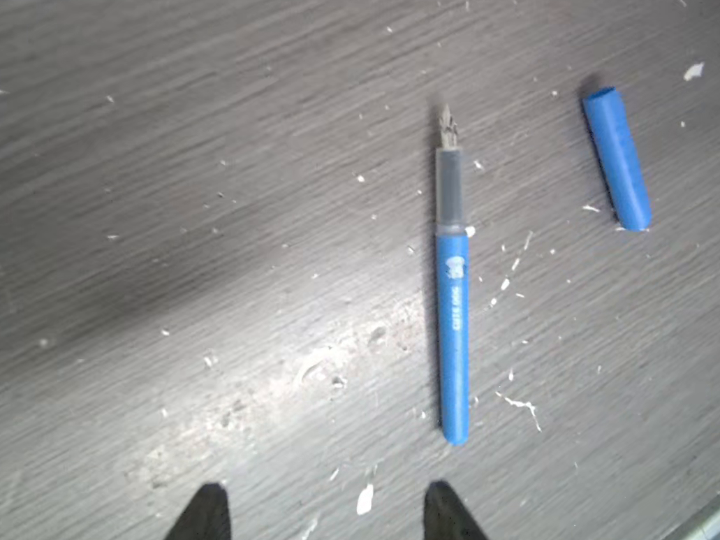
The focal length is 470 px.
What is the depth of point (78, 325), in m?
0.149
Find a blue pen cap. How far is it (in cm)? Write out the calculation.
Location: (603, 105)
Edge pixels: (599, 91), (641, 230)
Apparent size = sqrt((641 - 599)^2 + (230 - 91)^2) = 145 px
Real size ≈ 5.9 cm
Depth = focal length * real size / apparent size = 470 * 5.9 / 145 = 19.1 cm
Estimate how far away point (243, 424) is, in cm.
16.9
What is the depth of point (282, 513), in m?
0.179
